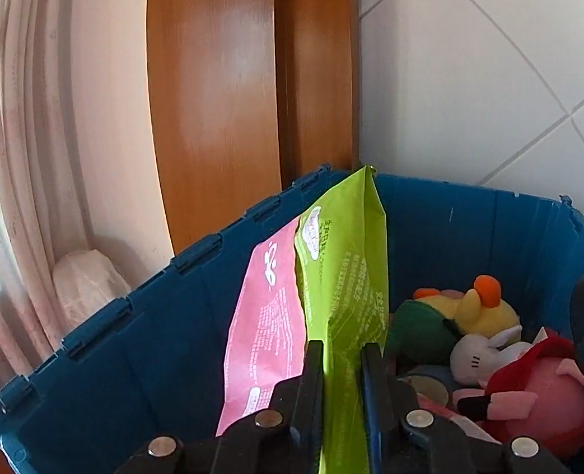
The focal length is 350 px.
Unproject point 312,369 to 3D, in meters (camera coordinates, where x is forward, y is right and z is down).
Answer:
(0.092, 0.005, 0.037)

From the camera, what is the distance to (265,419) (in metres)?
0.074

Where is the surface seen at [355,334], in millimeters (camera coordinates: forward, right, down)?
(107, 20, 32)

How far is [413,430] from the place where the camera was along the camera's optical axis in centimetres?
6.3

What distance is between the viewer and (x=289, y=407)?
7.9 centimetres

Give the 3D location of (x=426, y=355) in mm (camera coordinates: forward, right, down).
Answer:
(253, 109, 96)

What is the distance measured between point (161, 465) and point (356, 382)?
62 millimetres

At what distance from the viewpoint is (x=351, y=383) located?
96mm

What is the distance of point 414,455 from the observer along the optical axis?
2.39 inches

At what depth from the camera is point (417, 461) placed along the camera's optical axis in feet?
0.193

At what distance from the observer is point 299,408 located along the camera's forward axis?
3.05 inches

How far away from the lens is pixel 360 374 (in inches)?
3.78

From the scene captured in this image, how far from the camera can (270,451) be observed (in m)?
0.068
